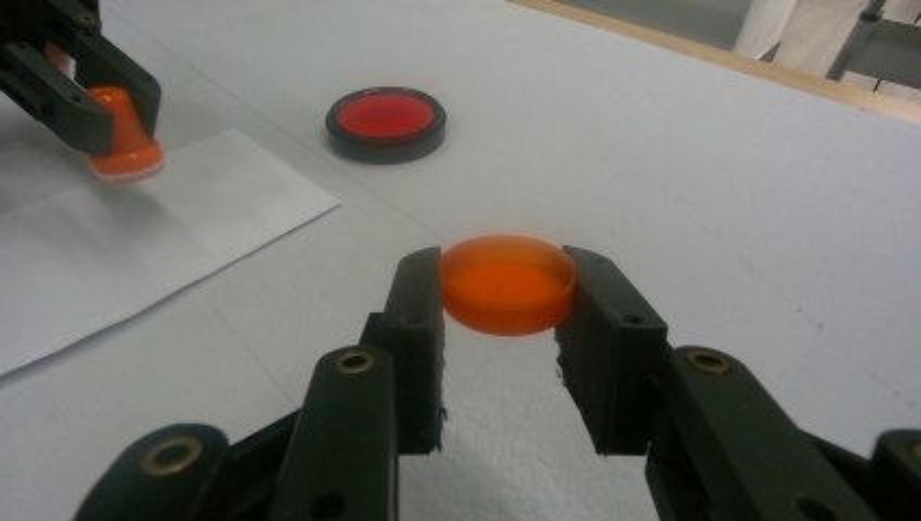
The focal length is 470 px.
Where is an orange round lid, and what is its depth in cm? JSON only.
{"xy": [502, 309], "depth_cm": 8.5}
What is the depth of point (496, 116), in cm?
29.9
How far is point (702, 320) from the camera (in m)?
0.184
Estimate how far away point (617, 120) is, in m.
0.297
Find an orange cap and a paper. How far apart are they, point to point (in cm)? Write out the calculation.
Orange cap: pixel (133, 163), depth ≈ 18.8 cm
Paper: pixel (107, 246), depth ≈ 20.6 cm
Gap across the image ≈ 4.1 cm
Depth gap = 20.6 - 18.8 = 1.8 cm
Straight-line distance = √(gap across the image² + depth gap²) = √(4.1² + 1.8²) = 4.5 cm
